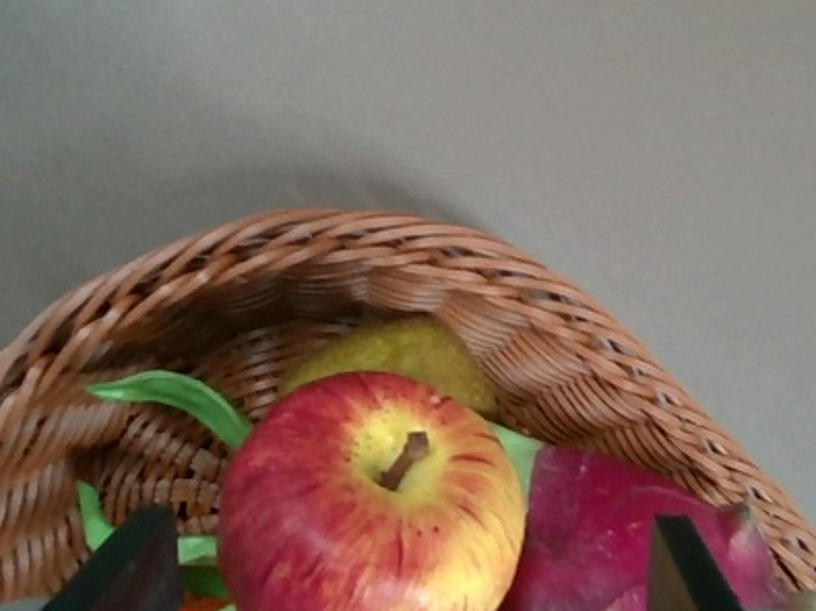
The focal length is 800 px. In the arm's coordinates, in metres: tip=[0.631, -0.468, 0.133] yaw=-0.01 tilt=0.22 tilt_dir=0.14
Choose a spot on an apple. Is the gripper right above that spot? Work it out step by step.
Apple: pixel (372, 515)
Going straight down, the gripper lands at: (414, 558)
Error right in the picture ~ -0.008 m
Error up in the picture ~ 0.008 m
Picture right, in the arm's axes = (cos(yaw), sin(yaw)) = (cos(-0.01), sin(-0.01)) = (1.000, -0.010)
Picture up, in the arm's axes = (-sin(yaw), cos(yaw)) = (0.010, 1.000)
Move = error right * picture right + error up * picture up = -0.008 * (1.000, -0.010) + 0.008 * (0.010, 1.000) = (-0.008, 0.008) m
Target = tip + move = (0.631, -0.468) + (-0.008, 0.008) = (0.623, -0.460) m
Length of the move = sqrt((-0.008)**2 + 0.008**2) = 0.011 m
Lined up (within 0.02 m)? 0.011 < 0.02, so yes
